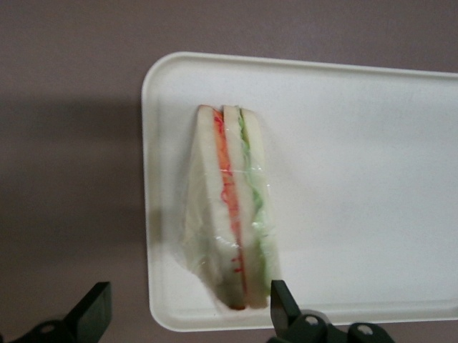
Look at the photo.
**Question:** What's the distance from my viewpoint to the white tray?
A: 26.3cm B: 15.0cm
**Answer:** A: 26.3cm

